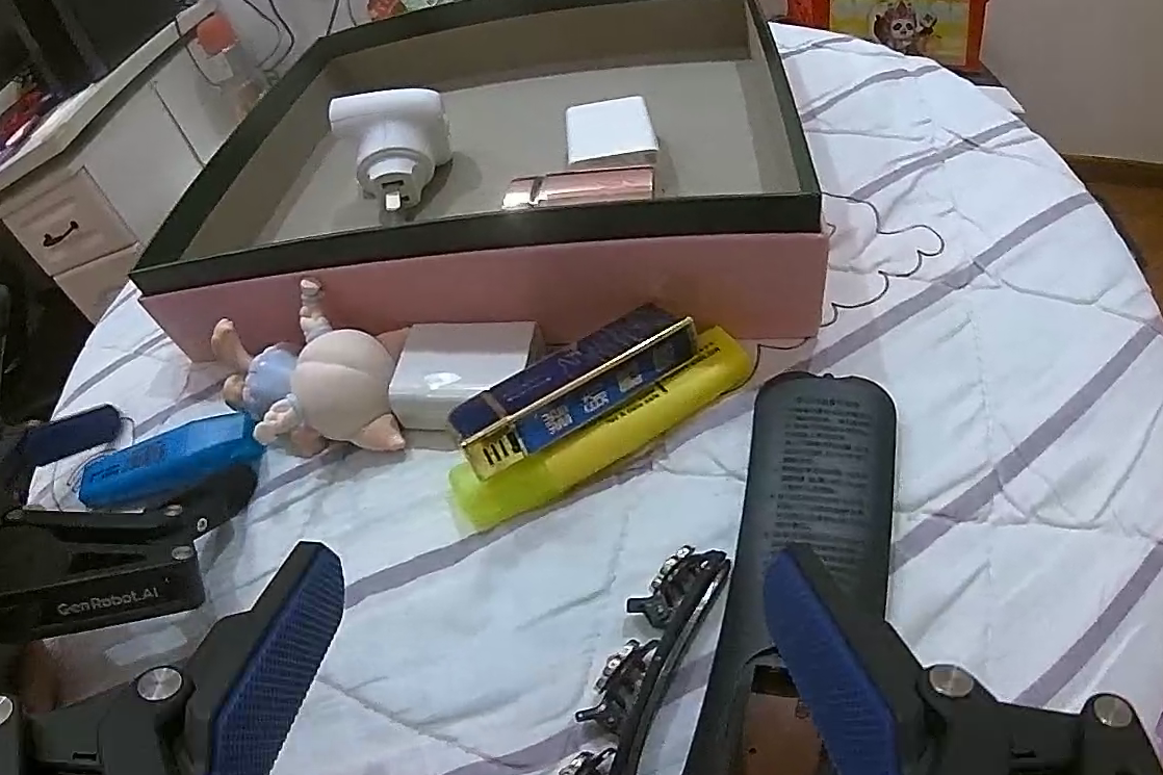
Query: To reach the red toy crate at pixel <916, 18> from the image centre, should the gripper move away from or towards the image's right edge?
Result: Towards
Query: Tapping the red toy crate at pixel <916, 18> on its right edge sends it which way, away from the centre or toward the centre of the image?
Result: Toward the centre
